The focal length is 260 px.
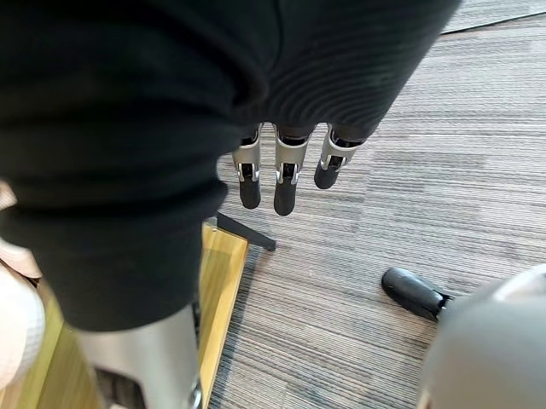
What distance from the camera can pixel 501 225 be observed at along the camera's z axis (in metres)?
0.463

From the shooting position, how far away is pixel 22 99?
1.35 inches

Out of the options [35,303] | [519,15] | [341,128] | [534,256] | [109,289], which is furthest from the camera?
[519,15]

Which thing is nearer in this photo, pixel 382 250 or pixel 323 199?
pixel 382 250

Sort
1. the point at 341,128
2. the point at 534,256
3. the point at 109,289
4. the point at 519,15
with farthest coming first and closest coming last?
the point at 519,15 → the point at 534,256 → the point at 341,128 → the point at 109,289

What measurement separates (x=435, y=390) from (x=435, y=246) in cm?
37.6

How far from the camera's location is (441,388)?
18.3 centimetres

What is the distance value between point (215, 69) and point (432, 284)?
1.839 ft

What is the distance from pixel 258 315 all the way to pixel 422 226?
0.403 metres

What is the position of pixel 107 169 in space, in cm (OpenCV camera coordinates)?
(-2.6, -0.7, 4.2)

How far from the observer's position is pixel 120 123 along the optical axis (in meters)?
0.039

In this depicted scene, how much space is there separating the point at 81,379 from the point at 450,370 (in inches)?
13.99

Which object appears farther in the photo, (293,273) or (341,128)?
(293,273)

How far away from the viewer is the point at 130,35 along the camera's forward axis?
0.035 meters

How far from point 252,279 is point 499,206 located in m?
0.520

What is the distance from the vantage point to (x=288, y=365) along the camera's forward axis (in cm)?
54.8

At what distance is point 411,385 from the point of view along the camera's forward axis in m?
0.459

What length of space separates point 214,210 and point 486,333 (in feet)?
0.693

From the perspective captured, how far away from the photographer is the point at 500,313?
17.5cm

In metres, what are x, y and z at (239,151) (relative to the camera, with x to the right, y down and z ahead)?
(-0.013, -0.029, 0.121)

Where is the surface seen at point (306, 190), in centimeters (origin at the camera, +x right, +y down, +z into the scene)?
(10.0, -5.7, 63.0)

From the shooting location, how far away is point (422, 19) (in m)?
0.049
